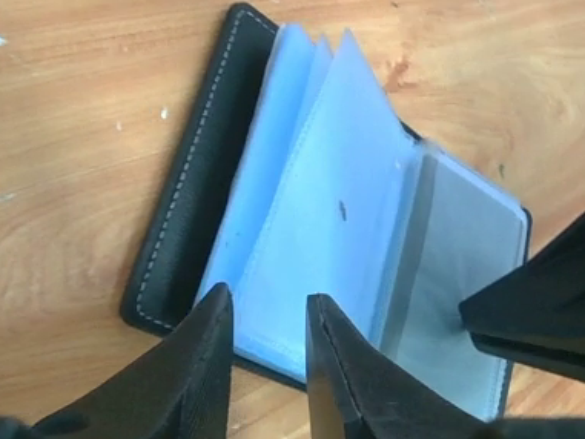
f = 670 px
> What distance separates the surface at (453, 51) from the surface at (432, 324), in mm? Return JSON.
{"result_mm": 119}
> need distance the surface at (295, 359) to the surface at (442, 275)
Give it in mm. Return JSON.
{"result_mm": 74}
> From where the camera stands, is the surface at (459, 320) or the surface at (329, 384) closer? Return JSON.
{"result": "surface at (329, 384)"}
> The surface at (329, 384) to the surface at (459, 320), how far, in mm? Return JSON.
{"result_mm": 134}
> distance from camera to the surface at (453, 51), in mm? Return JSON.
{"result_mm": 276}
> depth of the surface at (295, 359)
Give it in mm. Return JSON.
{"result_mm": 180}
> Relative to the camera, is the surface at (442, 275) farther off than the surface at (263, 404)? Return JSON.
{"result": true}
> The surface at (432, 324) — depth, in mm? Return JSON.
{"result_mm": 222}
